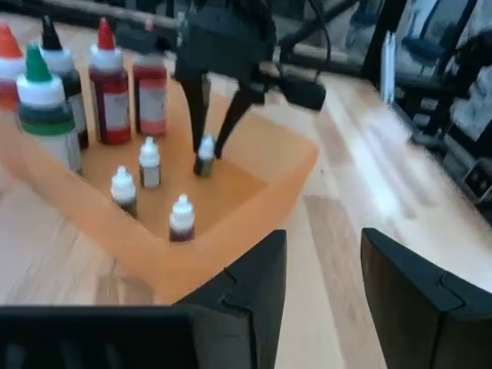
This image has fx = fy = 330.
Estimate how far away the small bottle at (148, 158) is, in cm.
31.7
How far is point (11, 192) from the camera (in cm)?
28.2
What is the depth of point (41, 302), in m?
0.215
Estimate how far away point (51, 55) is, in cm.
28.2
